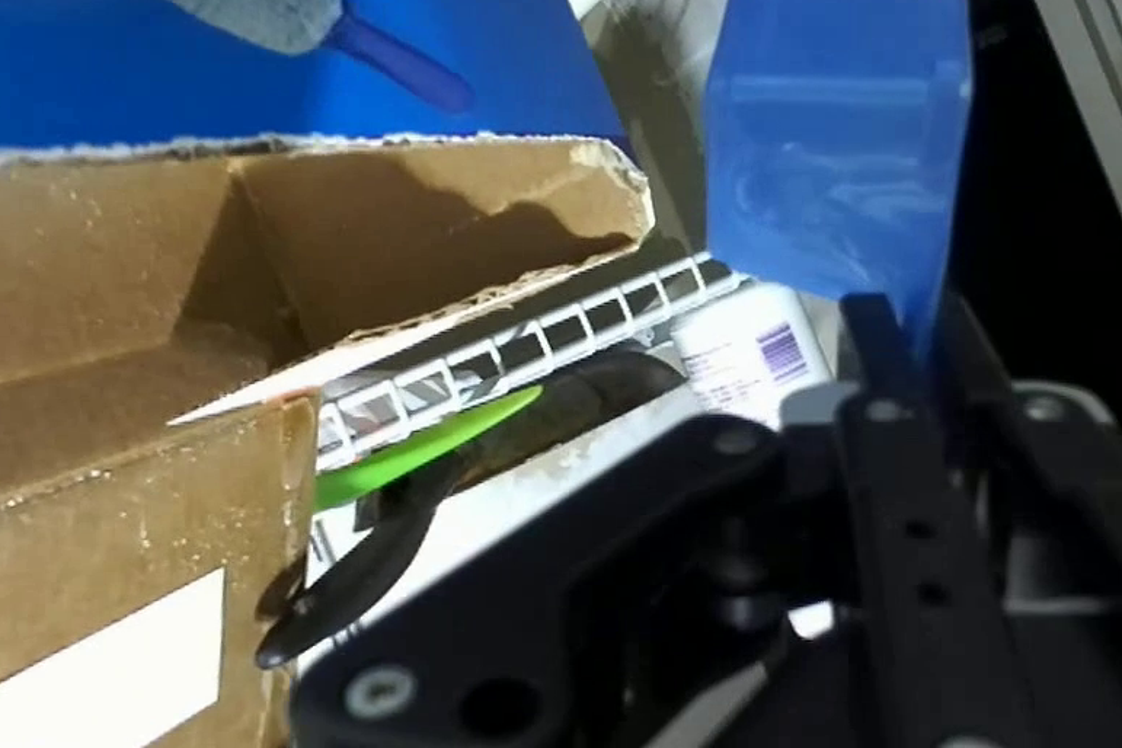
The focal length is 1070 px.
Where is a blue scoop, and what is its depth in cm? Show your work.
Position in the image: (844, 95)
Opposite edges: (704, 103), (964, 140)
Size in the image = √((964 - 704)² + (140 - 103)²) = 263 px
True size ≈ 4.0 cm
Distance = focal length × true size / size in the image = 1070 × 4.0 / 263 = 16.3 cm
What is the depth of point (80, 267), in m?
0.317
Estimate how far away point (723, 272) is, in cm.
59.4
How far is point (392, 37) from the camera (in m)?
0.242
